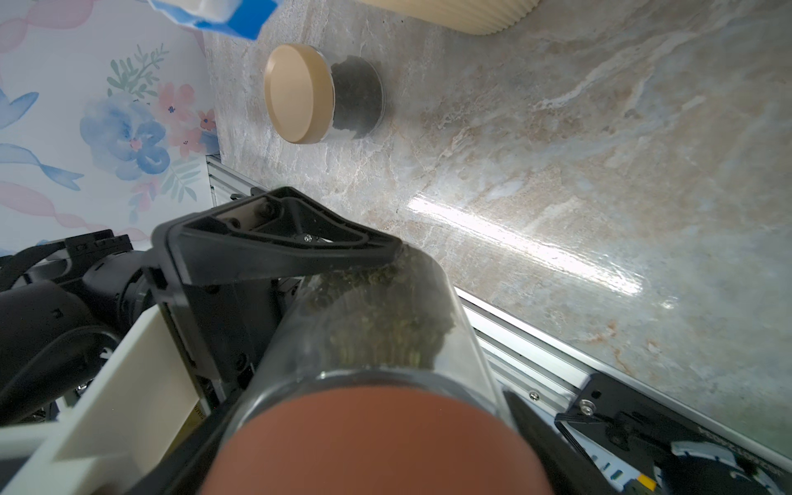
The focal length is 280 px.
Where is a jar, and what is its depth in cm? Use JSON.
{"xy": [323, 88], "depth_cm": 25.4}
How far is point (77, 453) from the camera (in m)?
0.079
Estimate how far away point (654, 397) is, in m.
0.252
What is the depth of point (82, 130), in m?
0.513
